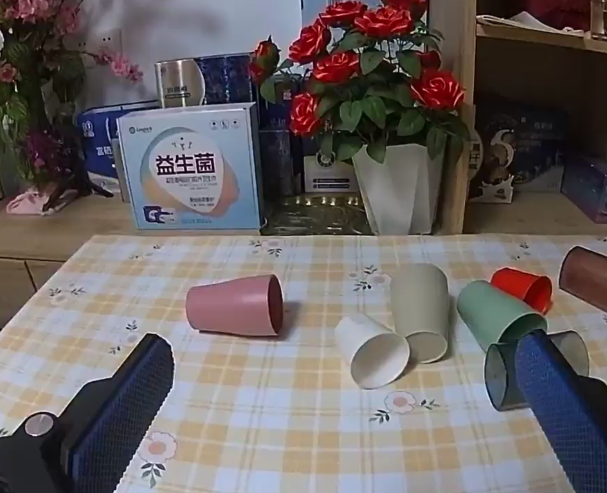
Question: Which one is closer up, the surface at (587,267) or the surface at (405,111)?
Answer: surface at (587,267)

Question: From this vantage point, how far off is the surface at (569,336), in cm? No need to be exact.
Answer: 35

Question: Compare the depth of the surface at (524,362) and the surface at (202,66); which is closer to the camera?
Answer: surface at (524,362)

